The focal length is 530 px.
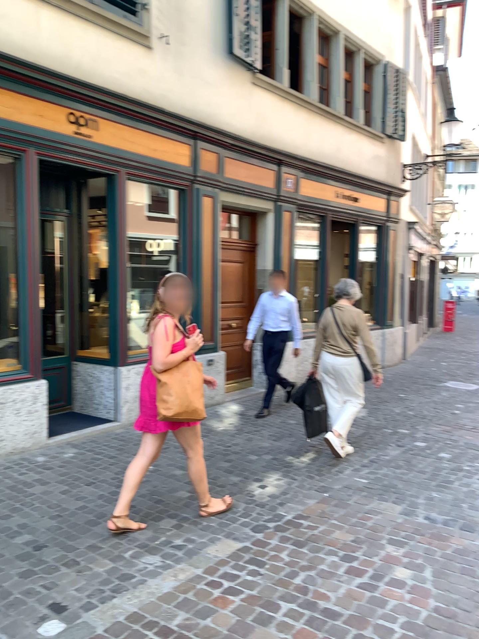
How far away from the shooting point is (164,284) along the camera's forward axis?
3.48 metres

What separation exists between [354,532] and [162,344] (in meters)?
1.71

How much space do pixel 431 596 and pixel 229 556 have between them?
1104 millimetres

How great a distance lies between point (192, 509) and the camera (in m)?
3.72

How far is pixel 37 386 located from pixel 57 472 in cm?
97

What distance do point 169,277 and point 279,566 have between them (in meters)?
1.84

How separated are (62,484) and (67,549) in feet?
3.26

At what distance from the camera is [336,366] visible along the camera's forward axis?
4.91 metres

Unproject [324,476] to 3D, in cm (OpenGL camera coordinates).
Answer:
(69, -131, -441)

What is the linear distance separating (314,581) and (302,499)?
1110mm

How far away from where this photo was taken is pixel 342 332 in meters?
4.87

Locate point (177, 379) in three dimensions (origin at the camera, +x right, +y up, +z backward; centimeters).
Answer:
(-39, -38, -328)

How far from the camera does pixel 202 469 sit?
11.8ft

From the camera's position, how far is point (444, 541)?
130 inches

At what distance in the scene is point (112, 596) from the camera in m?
2.72

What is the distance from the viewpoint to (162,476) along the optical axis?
4309mm

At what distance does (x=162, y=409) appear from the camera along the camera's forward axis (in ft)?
10.8

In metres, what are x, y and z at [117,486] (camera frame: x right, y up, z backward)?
(-0.94, -1.29, -4.09)
